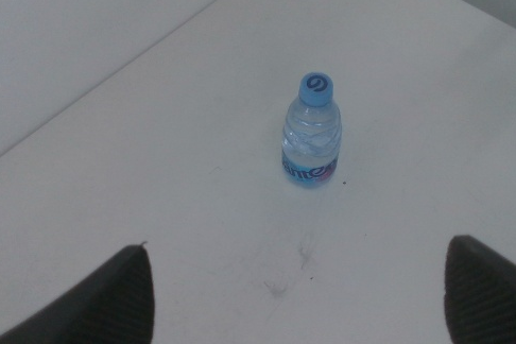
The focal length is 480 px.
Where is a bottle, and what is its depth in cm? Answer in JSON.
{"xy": [311, 132], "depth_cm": 47.7}
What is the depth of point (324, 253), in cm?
53.5
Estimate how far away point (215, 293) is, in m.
0.512
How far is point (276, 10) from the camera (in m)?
0.734
